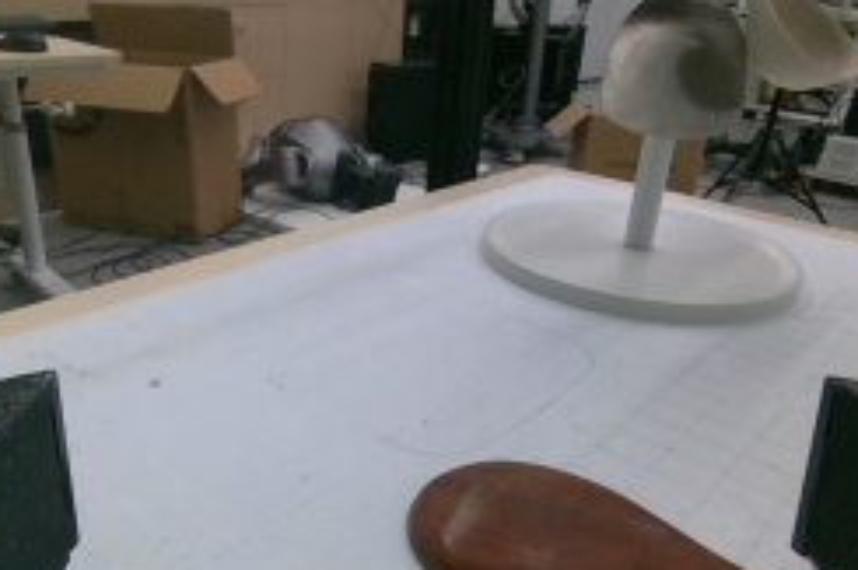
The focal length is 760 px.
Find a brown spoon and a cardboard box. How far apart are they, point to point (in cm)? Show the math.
Brown spoon: at (534, 543), depth: about 24.5 cm
Cardboard box: at (148, 152), depth: about 224.9 cm
Gap across the image: about 96.3 cm
Depth gap = 224.9 - 24.5 = 200.4 cm
Distance = sqrt(gap across the image^2 + depth gap^2) = sqrt(96.3^2 + 200.4^2) = 222.3 cm
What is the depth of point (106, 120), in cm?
224.1
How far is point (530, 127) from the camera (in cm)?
377.0
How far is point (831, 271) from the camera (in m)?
0.523
